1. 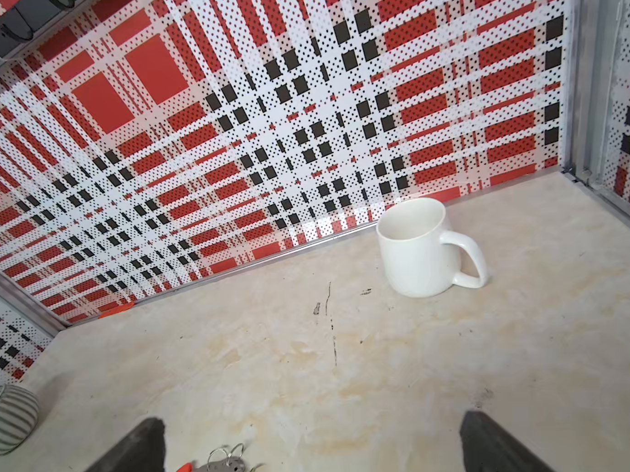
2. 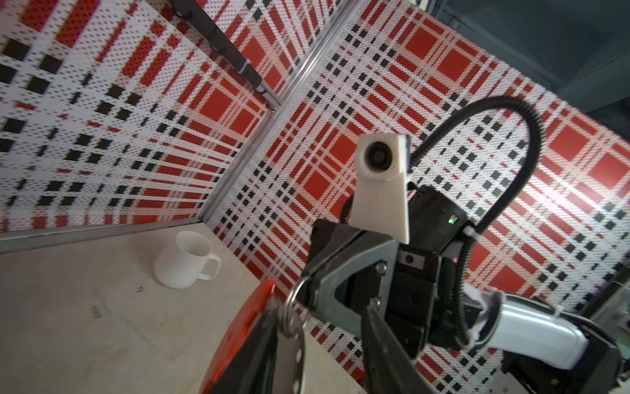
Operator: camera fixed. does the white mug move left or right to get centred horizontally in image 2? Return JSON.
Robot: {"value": "right"}
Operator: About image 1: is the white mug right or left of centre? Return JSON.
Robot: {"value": "right"}
